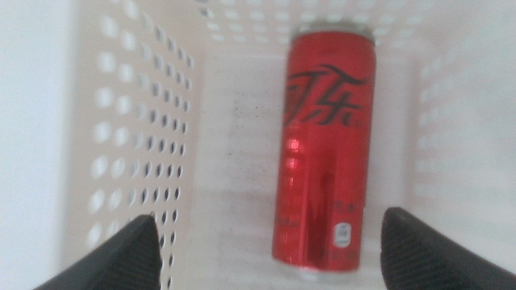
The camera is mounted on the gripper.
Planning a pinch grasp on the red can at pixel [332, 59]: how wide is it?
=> 2.0 in
